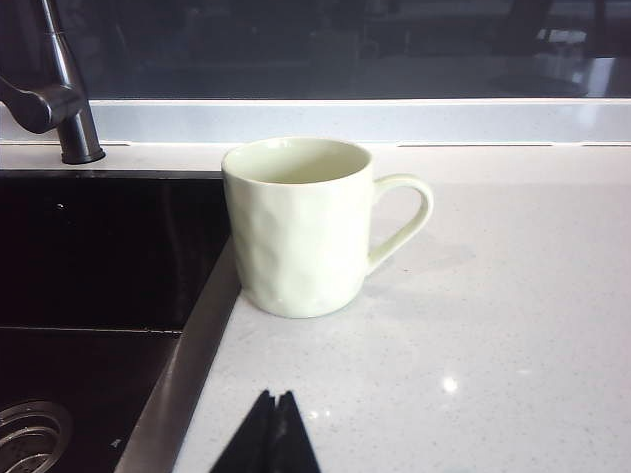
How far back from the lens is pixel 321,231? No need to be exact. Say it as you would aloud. twenty-five centimetres
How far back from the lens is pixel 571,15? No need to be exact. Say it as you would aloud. fifty-three centimetres
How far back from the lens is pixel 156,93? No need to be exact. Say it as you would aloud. sixty centimetres
